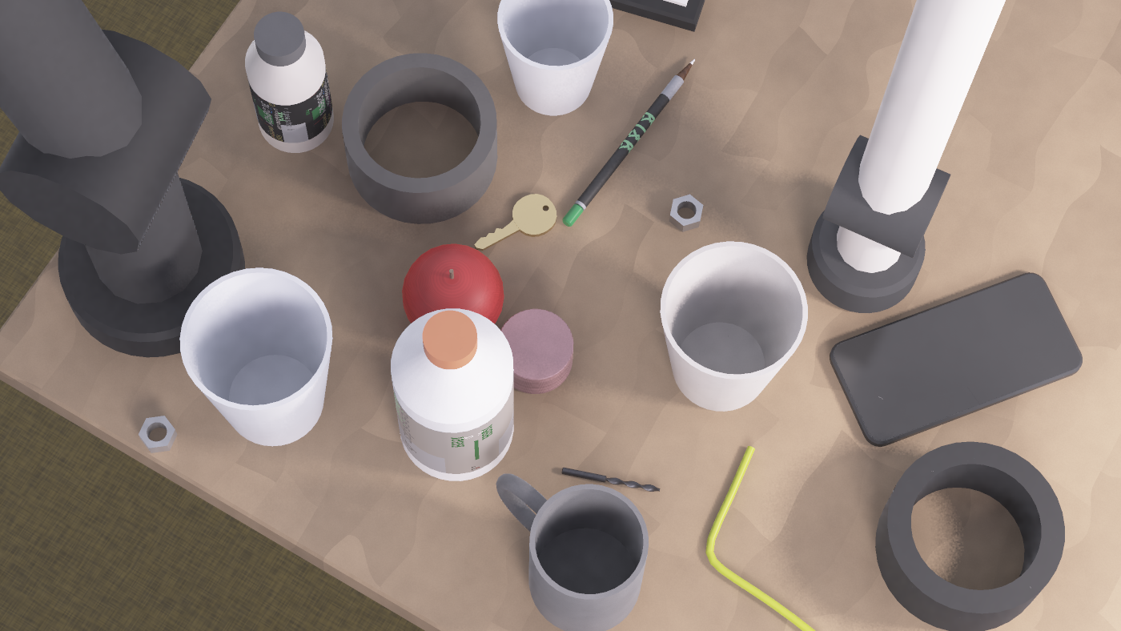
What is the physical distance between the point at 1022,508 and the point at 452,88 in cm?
43.8

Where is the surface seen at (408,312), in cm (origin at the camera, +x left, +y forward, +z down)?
(9.2, 139.3, -0.2)

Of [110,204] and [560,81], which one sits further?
[560,81]

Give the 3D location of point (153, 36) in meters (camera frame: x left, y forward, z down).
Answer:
(0.401, 2.267, -0.275)

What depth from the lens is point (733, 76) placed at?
1.494 meters

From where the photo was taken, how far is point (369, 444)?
1.400m

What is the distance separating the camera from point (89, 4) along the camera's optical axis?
2.279m

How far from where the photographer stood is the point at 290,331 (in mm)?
1384

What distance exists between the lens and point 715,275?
137.7 centimetres

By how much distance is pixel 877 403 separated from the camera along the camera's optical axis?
4.616 feet

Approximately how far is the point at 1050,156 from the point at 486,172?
36.3 centimetres

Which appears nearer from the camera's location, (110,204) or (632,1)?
(110,204)

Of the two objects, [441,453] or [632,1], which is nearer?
[441,453]

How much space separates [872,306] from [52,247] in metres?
1.021

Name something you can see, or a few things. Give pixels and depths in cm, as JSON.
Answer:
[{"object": "pen", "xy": [625, 146], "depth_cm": 146.7}]

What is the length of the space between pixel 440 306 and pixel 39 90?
1.032 feet

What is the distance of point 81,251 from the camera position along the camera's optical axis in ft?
4.607

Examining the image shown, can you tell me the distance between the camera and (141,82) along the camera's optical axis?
1.226 m
